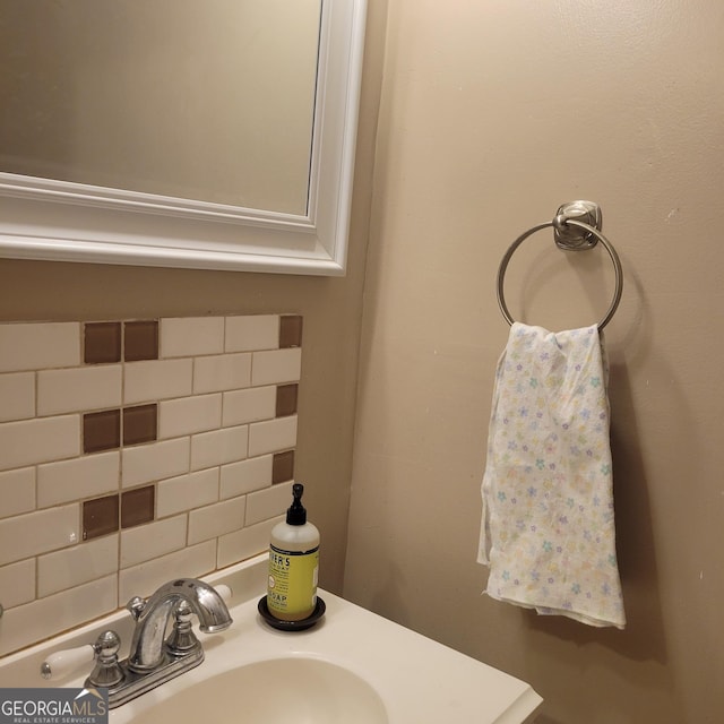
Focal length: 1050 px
Edge to edge, the soap dispenser bottle spans 6 cm.
In reality, the chrome towel ring located at (569, 239) is 16 cm wide.
Measured along its longest side, the soap dispenser bottle is about 18 cm.
To fit around the patterned towel located at (552, 479), the fingers should spread 16 cm.
Straight-line distance, the black pump nozzle located at (296, 507) to the chrome towel ring located at (569, 239): 51 cm.
The physical length of the patterned towel located at (552, 479) comes to roughly 37 cm.
